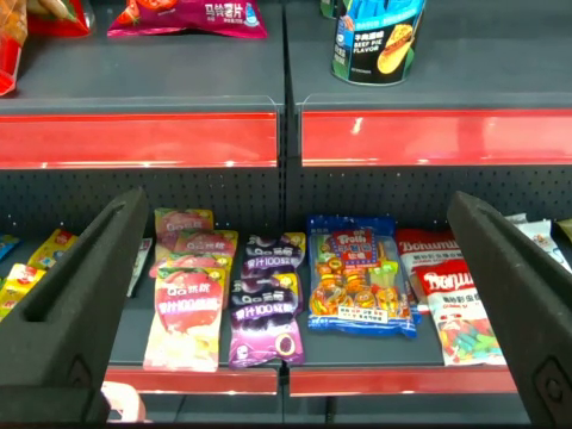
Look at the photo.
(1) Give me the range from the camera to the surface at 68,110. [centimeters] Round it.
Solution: roughly 28 cm
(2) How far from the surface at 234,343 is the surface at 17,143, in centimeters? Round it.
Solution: roughly 40 cm
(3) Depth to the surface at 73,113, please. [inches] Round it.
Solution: roughly 11 in
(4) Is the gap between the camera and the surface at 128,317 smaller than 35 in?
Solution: yes
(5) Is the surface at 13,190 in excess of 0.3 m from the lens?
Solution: yes
